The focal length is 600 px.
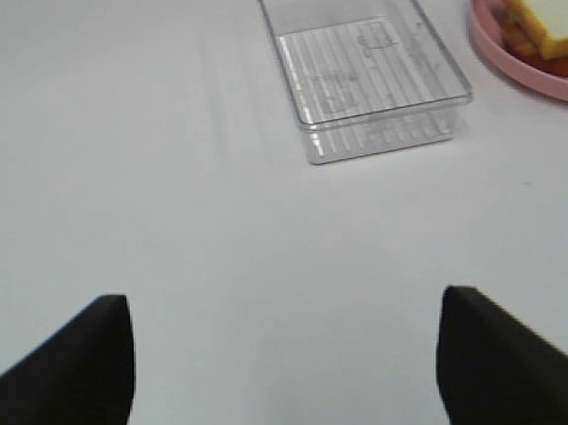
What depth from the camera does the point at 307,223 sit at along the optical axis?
0.443 meters

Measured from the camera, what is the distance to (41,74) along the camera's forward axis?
1.855 ft

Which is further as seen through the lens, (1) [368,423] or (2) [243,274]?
(2) [243,274]

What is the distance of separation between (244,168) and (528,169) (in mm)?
217

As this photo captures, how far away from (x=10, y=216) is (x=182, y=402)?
20.7cm

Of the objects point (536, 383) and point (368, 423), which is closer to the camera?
point (536, 383)

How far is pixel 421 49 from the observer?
521 mm

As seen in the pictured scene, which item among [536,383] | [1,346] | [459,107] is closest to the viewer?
[536,383]

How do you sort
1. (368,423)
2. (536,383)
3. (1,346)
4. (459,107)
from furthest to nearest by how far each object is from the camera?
(459,107) → (1,346) → (368,423) → (536,383)

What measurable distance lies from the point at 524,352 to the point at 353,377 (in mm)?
290

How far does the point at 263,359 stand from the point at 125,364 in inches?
10.80

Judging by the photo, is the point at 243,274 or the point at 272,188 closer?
the point at 243,274

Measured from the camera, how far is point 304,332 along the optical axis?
0.392 meters

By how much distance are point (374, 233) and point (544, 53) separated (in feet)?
0.683

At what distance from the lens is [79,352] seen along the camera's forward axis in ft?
0.309

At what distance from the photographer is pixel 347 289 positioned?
408mm

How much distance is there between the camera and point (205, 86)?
21.35 inches

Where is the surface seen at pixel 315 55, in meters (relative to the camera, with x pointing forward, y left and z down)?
(0.559, -0.030, -0.147)

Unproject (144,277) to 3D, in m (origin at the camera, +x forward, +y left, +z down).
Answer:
(0.423, 0.097, 0.045)

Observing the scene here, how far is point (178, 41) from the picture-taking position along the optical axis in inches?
23.01

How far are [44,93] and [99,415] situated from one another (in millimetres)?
504

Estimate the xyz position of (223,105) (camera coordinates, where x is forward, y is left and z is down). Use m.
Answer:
(0.525, 0.053, -0.094)

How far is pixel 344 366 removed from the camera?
0.376 meters
